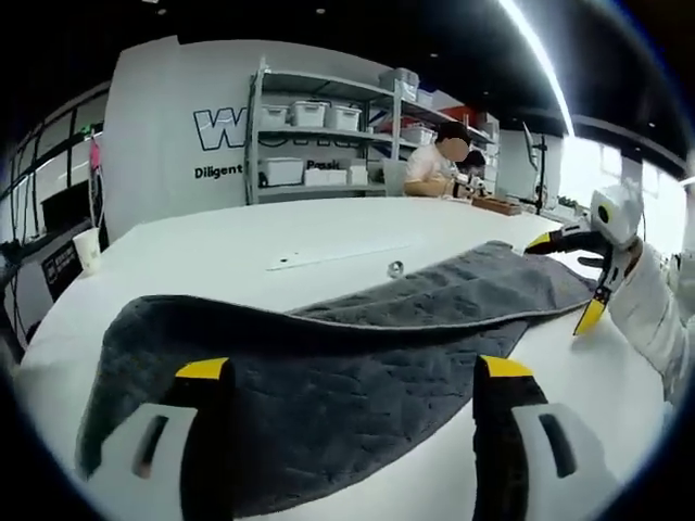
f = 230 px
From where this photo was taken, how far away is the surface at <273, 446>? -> 3.5 inches
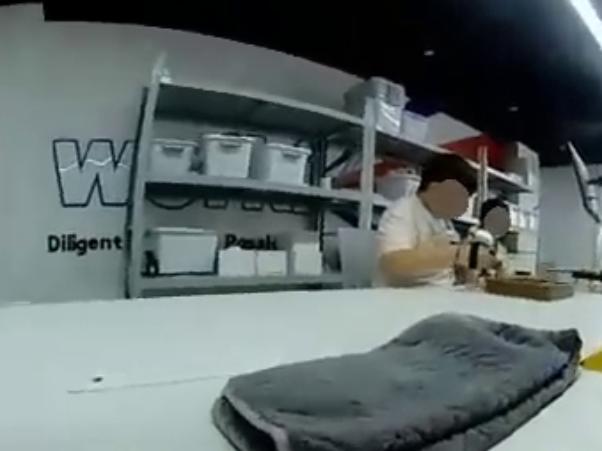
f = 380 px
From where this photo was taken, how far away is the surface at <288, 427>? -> 6.3 inches
